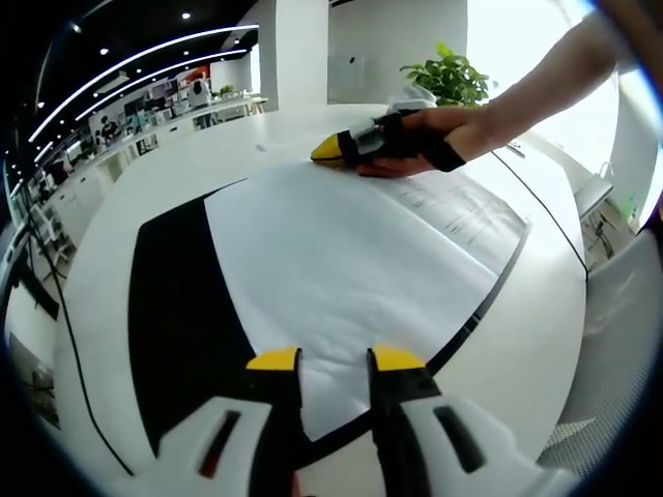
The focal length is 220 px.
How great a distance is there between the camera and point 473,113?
0.176 m

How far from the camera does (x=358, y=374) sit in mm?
112

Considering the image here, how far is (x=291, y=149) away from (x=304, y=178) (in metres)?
0.155

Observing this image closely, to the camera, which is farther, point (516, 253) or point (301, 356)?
point (516, 253)

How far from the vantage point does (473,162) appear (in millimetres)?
403

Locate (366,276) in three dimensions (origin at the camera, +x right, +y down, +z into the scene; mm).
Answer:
(24, 22, 162)

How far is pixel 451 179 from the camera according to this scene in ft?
0.949

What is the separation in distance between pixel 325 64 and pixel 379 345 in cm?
322.6

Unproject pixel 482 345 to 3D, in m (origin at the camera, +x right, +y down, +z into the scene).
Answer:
(0.107, 0.070, 0.120)

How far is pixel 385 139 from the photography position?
244 millimetres

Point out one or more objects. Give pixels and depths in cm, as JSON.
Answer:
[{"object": "turned page", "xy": [342, 260], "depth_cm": 17.5}]

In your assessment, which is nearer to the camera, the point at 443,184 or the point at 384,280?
the point at 384,280

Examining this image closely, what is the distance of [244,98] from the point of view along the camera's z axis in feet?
7.257

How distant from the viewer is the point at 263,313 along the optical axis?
14.2cm

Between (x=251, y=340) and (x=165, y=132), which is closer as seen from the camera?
(x=251, y=340)

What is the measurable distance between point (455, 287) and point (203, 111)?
8.814 ft

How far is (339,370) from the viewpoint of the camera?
0.373 ft

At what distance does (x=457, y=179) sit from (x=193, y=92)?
4.744 m
